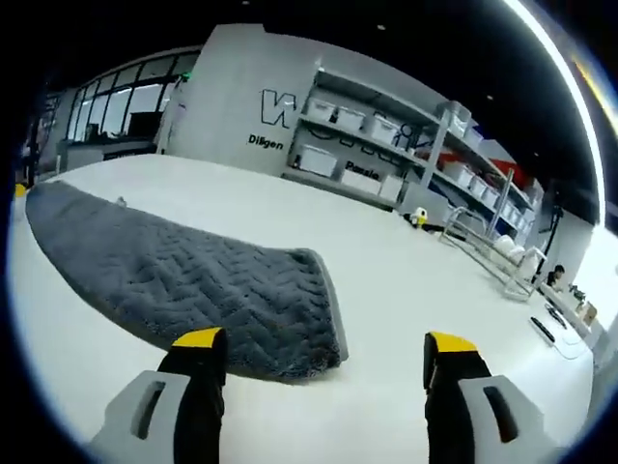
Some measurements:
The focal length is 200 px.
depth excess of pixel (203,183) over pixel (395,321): 28 centimetres
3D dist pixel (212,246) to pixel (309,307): 13 centimetres
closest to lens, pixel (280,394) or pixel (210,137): pixel (280,394)
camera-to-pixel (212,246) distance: 21 centimetres
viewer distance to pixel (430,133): 230 centimetres
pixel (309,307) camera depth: 17 centimetres
